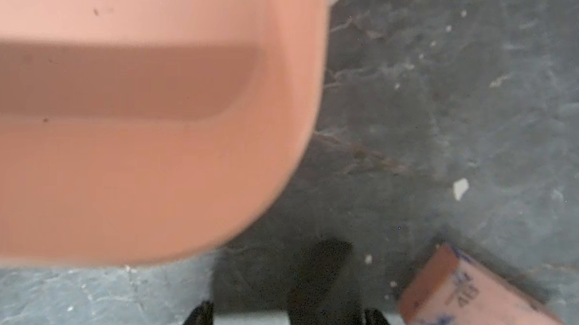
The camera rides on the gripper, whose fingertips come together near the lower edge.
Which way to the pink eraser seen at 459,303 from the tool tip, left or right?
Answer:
right
